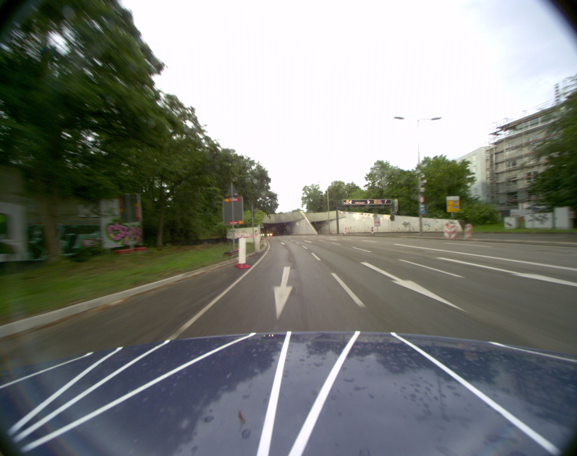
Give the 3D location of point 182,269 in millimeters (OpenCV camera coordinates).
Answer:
(-4335, 1574, 8211)

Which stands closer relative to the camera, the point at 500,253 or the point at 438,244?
the point at 500,253

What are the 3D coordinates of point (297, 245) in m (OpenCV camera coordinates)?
(0.76, 1.39, 19.24)

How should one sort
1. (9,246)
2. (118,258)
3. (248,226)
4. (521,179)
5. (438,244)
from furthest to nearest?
(521,179) → (248,226) → (438,244) → (118,258) → (9,246)

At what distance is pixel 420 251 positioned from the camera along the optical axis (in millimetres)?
10508

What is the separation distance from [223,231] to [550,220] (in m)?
35.3

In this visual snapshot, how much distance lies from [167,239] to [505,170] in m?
58.9

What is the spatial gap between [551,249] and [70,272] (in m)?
19.7

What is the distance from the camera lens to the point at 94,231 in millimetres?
13824

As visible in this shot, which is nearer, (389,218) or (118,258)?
(118,258)

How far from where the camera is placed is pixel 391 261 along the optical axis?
28.3ft

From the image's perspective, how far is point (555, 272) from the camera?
5.51 meters

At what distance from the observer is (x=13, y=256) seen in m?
7.98

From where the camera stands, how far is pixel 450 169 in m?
32.5

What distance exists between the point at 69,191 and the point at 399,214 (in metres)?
45.3

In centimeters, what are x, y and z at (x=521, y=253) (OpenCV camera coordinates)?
(961, 97, 840)

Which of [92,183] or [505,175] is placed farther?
[505,175]

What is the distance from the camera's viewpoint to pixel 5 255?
7.62 m

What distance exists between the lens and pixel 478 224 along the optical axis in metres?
28.6

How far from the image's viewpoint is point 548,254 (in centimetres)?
802

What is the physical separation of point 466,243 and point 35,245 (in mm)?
25335

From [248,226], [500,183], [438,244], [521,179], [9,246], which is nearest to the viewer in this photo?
[9,246]

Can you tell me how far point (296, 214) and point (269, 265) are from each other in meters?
60.5
